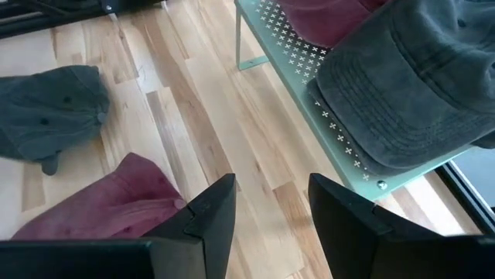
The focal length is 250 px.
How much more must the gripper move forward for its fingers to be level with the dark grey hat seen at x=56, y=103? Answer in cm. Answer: Around 29.3 centimeters to go.
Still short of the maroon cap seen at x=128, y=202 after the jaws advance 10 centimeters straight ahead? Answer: Yep
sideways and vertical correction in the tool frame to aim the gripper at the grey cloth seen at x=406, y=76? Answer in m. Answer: You'd move 0.122 meters right and 0.031 meters up.
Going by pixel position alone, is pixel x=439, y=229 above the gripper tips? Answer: Nope.
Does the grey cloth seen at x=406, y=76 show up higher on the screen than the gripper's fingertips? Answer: Yep.
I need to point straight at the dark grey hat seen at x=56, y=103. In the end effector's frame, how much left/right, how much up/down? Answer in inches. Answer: It's 12.8 inches left and 1.1 inches down.
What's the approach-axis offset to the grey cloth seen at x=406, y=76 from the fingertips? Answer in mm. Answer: Looks like 125 millimeters.
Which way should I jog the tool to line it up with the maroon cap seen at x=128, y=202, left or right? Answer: Easy: left.
